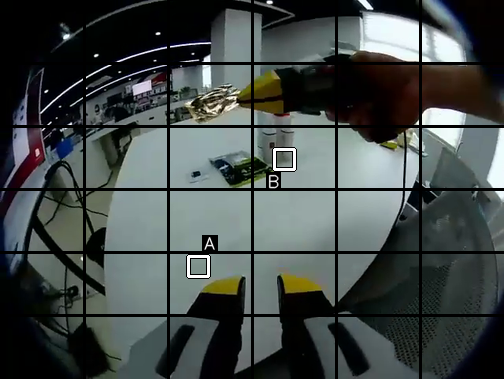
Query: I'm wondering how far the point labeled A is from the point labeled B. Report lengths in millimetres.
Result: 347
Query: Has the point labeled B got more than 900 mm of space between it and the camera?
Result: nope
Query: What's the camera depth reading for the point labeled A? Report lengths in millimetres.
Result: 202
